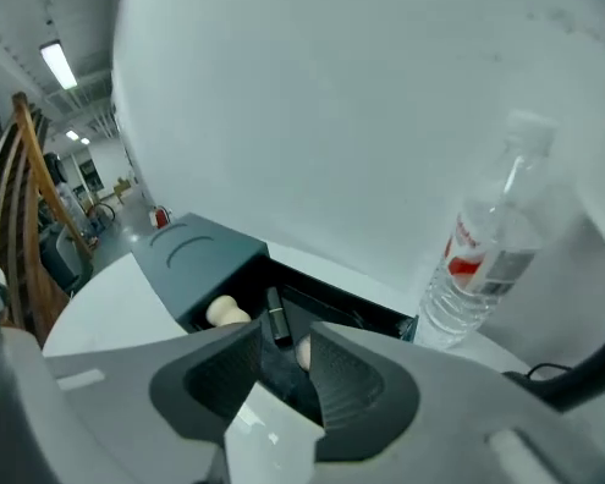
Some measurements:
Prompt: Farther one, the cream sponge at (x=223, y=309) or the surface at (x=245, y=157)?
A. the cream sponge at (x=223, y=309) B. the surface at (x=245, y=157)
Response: B. the surface at (x=245, y=157)

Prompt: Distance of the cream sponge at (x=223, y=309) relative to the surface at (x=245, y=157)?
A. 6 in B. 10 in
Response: B. 10 in

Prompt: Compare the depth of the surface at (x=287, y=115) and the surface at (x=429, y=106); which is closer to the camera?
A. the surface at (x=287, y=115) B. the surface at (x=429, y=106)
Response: B. the surface at (x=429, y=106)

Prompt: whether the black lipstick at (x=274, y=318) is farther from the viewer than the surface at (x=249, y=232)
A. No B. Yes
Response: A. No

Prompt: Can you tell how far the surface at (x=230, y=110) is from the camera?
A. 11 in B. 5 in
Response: A. 11 in

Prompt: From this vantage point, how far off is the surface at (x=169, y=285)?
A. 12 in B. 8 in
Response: B. 8 in

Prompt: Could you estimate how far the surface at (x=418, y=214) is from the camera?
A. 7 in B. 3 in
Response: A. 7 in

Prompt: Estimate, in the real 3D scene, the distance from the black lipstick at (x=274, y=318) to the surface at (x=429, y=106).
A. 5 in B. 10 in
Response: B. 10 in

